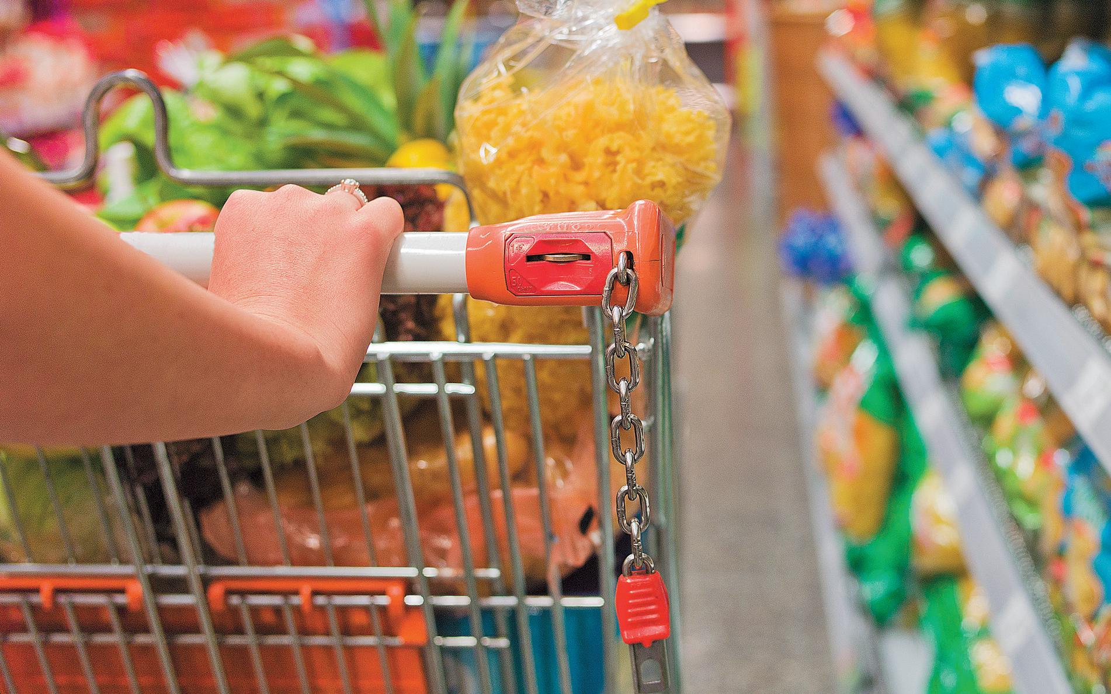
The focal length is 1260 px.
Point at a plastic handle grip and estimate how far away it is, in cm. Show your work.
Position in the image: (573, 258)
Opposite edges: (467, 264), (673, 251)
Size in the image = sqrt((673 - 467)^2 + (264 - 251)^2) = 206 px
Actual size ≈ 12.1 cm
Distance = focal length * actual size / size in the image = 1260 * 12.1 / 206 = 74.0 cm
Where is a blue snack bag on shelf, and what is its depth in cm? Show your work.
Position in the image: (1013, 97)
Opposite edges: (1000, 45), (1032, 163)
Size in the image = sqrt((1032 - 1000)^2 + (163 - 45)^2) = 122 px
Actual size ≈ 12.3 cm
Distance = focal length * actual size / size in the image = 1260 * 12.3 / 122 = 127.0 cm
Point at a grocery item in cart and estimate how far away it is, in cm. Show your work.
Position in the image: (430, 520)
Opposite edges: (204, 536), (597, 503)
Size in the image = sqrt((597 - 204)^2 + (536 - 503)^2) = 394 px
Actual size ≈ 29.9 cm
Distance = focal length * actual size / size in the image = 1260 * 29.9 / 394 = 95.6 cm
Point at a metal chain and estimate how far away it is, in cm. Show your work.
Position in the image: (627, 413)
Opposite edges: (618, 255), (635, 568)
Size in the image = sqrt((635 - 618)^2 + (568 - 255)^2) = 313 px
Actual size ≈ 18.2 cm
Distance = focal length * actual size / size in the image = 1260 * 18.2 / 313 = 73.3 cm
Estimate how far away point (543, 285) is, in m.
0.736
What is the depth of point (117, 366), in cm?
58.4
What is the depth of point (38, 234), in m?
0.563
